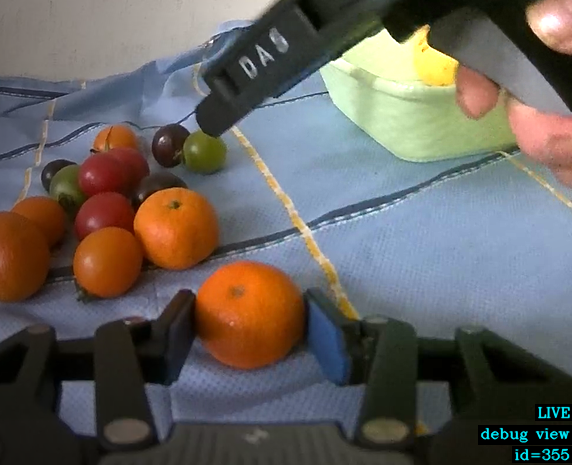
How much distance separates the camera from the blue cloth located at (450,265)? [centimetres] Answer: 18.3
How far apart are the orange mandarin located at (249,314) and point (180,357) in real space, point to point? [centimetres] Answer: 2.7
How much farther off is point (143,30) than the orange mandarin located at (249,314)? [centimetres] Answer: 24.4
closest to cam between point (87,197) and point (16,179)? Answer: point (87,197)
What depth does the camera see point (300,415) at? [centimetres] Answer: 13.3
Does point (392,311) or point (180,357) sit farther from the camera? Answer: point (392,311)
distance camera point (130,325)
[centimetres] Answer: 10.1
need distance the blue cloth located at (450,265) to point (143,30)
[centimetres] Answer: 35.4
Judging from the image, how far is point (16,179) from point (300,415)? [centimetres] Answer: 24.4
